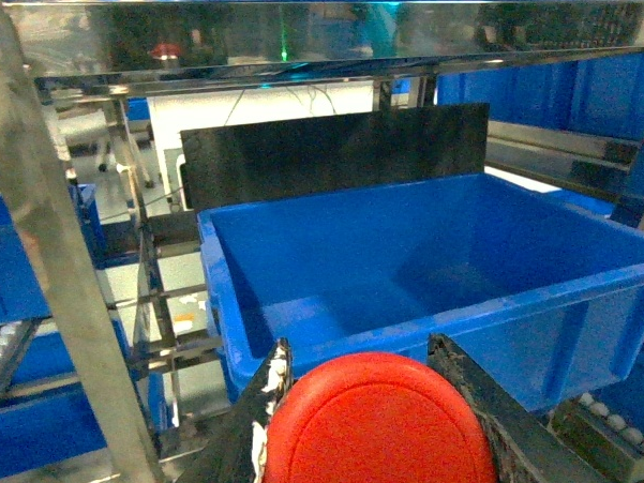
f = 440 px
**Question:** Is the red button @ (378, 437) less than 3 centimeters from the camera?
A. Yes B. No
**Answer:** B

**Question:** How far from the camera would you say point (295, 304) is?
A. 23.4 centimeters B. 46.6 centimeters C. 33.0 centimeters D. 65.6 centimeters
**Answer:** D

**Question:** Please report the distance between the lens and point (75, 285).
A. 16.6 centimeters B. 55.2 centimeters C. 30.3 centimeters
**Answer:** C

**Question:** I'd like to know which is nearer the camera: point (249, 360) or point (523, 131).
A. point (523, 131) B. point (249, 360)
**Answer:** B

